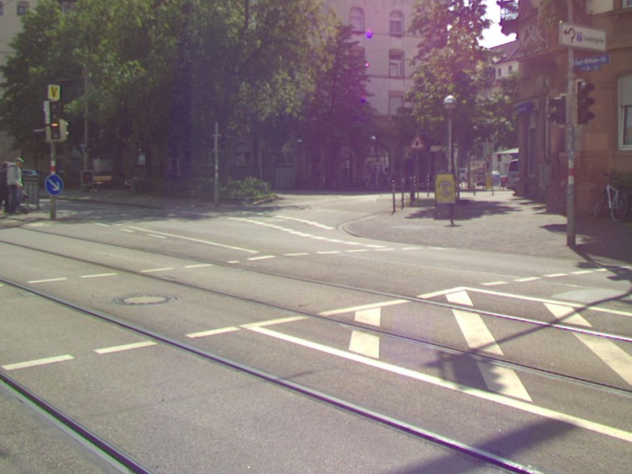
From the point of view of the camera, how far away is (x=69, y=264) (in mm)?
11425

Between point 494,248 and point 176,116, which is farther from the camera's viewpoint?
point 176,116

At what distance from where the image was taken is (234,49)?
3108 cm

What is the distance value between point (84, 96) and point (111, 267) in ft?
104

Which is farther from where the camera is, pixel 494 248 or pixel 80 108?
pixel 80 108

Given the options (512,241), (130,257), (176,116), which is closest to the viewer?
(130,257)

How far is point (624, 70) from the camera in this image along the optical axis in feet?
61.8

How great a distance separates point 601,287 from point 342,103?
42.0 meters

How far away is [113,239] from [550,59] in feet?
44.8

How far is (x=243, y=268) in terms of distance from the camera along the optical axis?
1084 cm

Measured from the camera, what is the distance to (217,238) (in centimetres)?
1494

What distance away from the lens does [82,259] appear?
480 inches

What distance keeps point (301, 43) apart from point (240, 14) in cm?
330

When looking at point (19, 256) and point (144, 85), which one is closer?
point (19, 256)

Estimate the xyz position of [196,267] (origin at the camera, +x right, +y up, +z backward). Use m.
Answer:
(-1.78, -0.43, -10.99)

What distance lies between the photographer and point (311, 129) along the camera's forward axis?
49.9 m

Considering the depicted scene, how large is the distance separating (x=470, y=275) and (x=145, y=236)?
810cm

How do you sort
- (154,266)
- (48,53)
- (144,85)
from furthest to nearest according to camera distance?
(48,53) → (144,85) → (154,266)

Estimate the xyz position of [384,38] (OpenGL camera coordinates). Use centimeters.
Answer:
(569, 1606, -5872)

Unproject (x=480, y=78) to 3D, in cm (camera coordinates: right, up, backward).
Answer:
(609, 571, -2619)

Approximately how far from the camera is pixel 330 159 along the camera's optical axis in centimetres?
5811

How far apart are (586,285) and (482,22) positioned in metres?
25.2

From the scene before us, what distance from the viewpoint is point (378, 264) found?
10.9m
